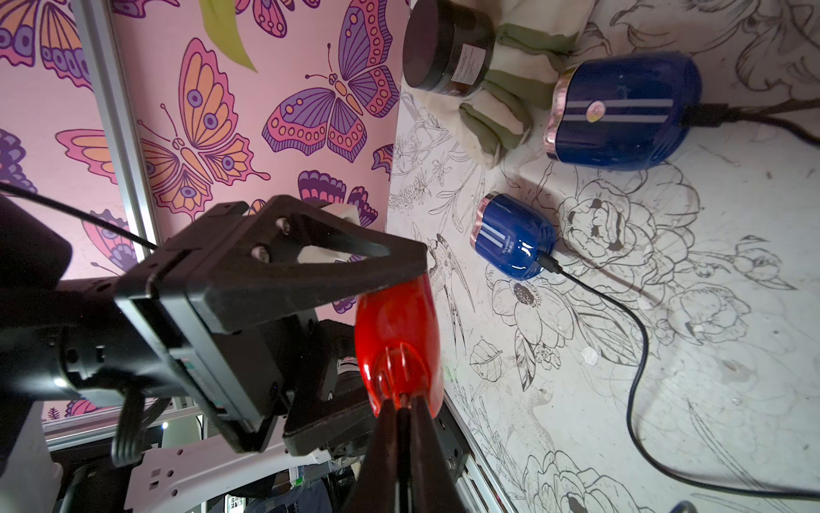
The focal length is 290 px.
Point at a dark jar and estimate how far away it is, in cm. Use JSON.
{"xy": [451, 33], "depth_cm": 24.1}
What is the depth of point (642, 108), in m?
0.143
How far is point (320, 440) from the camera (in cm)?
13.7
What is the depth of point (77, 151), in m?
0.414
